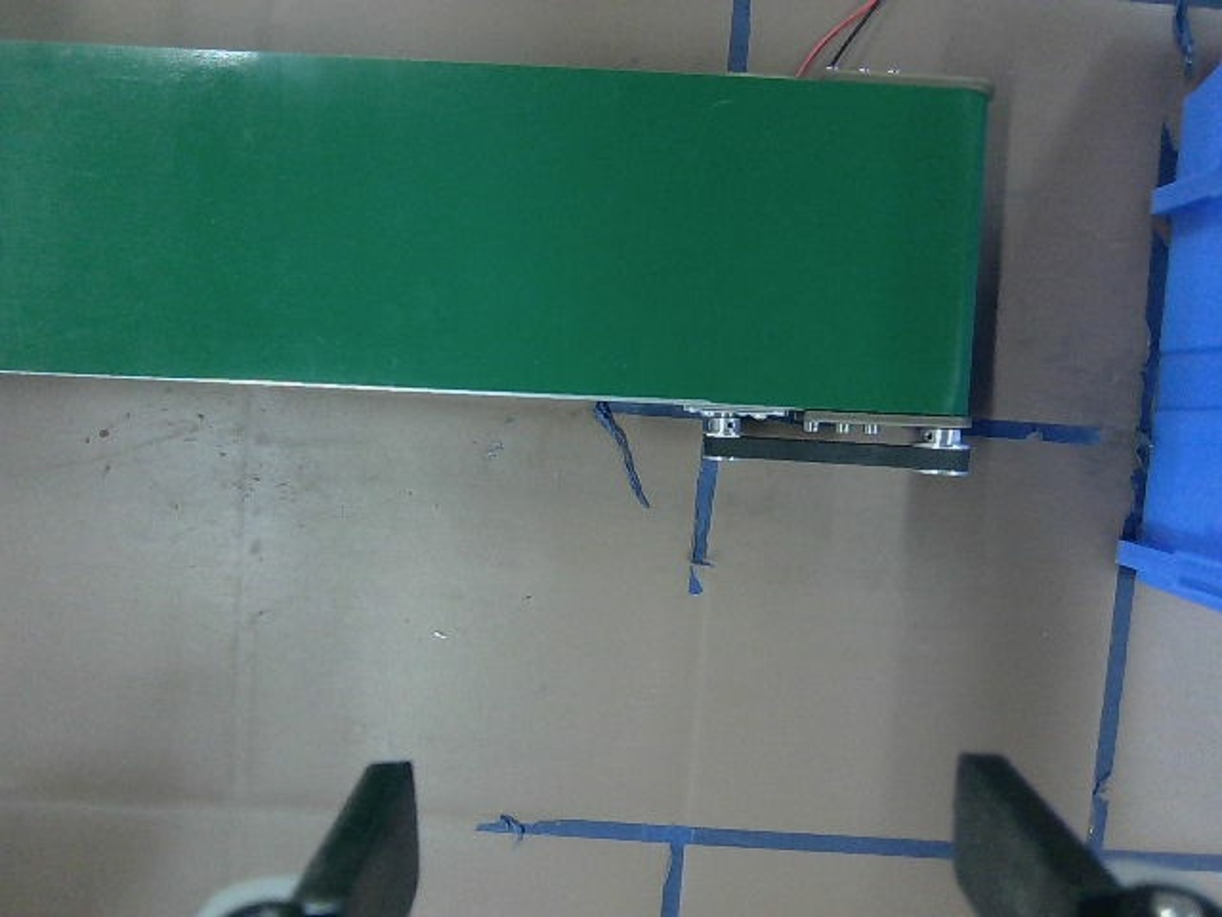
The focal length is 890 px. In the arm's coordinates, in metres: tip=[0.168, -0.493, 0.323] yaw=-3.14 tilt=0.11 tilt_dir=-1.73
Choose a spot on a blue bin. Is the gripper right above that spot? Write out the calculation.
Blue bin: at (1173, 554)
Where the gripper would land: (629, 562)
Gap right in the image ≈ 0.270 m
Gap up in the image ≈ 0.003 m
Image right, in the arm's axes = (cos(yaw), sin(yaw)) = (cos(-3.14), sin(-3.14)) = (-1.000, -0.002)
Image up, in the arm's axes = (-sin(yaw), cos(yaw)) = (0.002, -1.000)
Move = gap right · image right + gap up · image up = 0.270 · (-1.000, -0.002) + 0.003 · (0.002, -1.000) = (-0.270, -0.004) m
Target = tip + move = (0.168, -0.493) + (-0.270, -0.004) = (-0.102, -0.497) m
Distance to move = √((-0.270)² + (-0.004)²) = 0.270 m
Lined up (within 0.02 m)? 0.270 ≥ 0.02, so no
